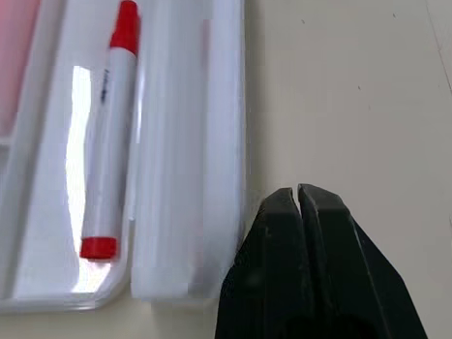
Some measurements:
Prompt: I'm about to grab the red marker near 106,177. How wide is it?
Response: Around 1.5cm, I'd say.

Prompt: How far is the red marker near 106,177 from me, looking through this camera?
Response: The camera is 15.8cm from the red marker near 106,177.

